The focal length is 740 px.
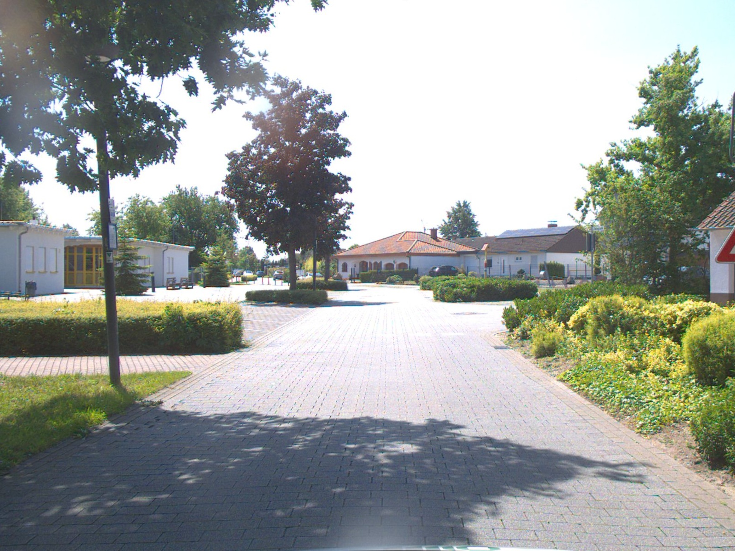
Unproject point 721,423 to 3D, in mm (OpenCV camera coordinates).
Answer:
(2716, 1081, 5575)

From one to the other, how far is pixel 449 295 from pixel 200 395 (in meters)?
25.4

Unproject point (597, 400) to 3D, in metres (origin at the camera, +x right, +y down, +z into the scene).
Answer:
(2.66, 1.38, 8.49)

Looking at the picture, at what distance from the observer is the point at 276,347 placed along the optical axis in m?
14.9

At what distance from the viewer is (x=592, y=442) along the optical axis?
660 cm

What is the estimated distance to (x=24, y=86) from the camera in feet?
25.4

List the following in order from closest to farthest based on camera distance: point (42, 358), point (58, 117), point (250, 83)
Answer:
point (250, 83) → point (58, 117) → point (42, 358)

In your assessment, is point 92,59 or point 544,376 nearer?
point 92,59

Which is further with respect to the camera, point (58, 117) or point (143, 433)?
point (58, 117)

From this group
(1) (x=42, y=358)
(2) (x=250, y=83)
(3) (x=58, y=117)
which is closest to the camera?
(2) (x=250, y=83)

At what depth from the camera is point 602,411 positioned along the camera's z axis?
25.9 ft

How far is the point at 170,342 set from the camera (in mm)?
13884

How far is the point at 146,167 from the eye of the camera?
9329 millimetres

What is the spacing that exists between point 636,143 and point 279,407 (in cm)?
2529

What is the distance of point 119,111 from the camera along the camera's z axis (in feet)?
27.0

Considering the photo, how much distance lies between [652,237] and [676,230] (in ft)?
3.03

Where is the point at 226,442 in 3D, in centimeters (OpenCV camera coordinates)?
(-128, 145, 680)

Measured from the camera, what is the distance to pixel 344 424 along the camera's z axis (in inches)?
291

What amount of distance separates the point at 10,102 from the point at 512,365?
307 inches

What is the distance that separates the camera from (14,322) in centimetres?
1317

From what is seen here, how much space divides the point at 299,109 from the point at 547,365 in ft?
87.1

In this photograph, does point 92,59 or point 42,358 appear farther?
point 42,358

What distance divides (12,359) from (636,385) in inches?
393
